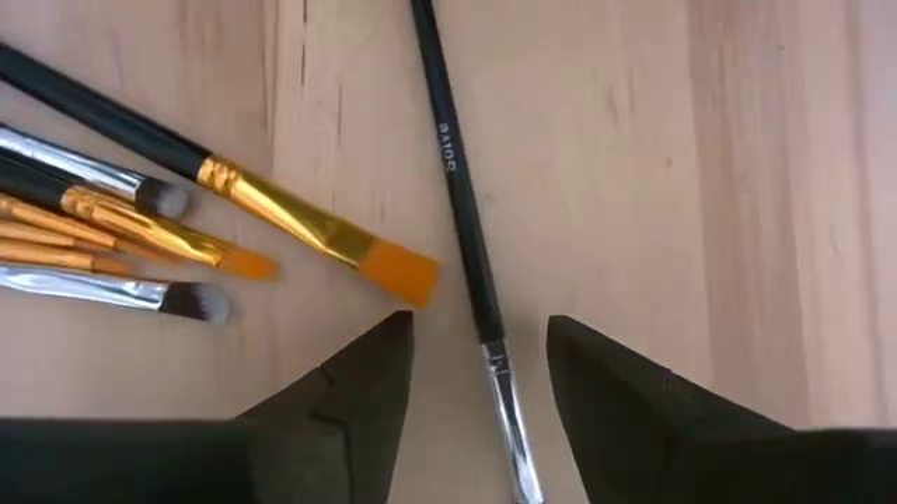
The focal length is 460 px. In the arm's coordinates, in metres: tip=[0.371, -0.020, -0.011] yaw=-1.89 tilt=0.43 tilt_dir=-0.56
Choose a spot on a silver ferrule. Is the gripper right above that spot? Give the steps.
Silver ferrule: at (508, 406)
Going straight down, the gripper lands at: (488, 332)
Error right in the picture ≈ 0.005 m
Error up in the picture ≈ -0.018 m
Picture right, in the arm's axes = (cos(yaw), sin(yaw)) = (cos(-1.89), sin(-1.89)) = (-0.314, -0.949)
Picture up, in the arm's axes = (-sin(yaw), cos(yaw)) = (0.949, -0.314)
Move = error right · picture right + error up · picture up = 0.005 · (-0.314, -0.949) + (-0.018) · (0.949, -0.314) = (-0.019, 0.001) m
Target = tip + move = (0.371, -0.020) + (-0.019, 0.001) = (0.352, -0.019) m
Length of the move = √((-0.019)² + 0.001²) = 0.019 m
Lined up (within 0.02 m)? 0.019 < 0.02, so yes
